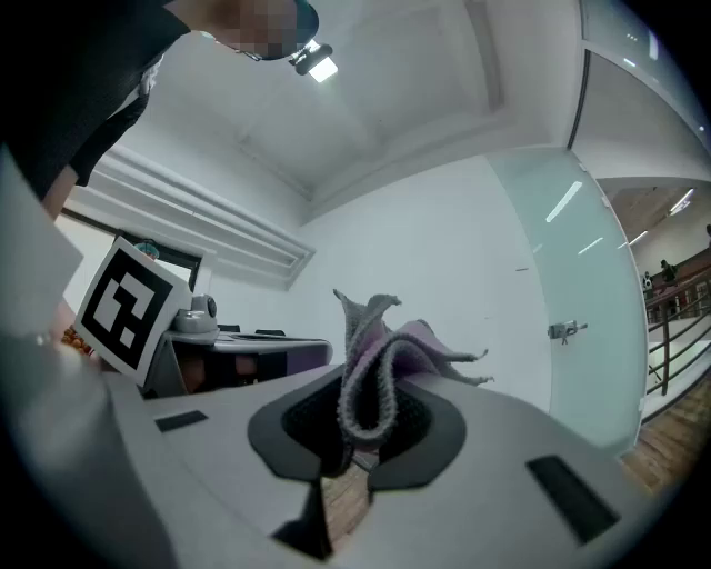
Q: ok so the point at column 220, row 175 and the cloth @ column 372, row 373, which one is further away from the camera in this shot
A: the point at column 220, row 175
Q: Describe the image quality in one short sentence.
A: The image has strong fisheye distortion with dark corners, and the scene is indoors with muted colours.
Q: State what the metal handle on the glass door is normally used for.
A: opening and closing the door
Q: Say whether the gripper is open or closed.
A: closed on a cloth
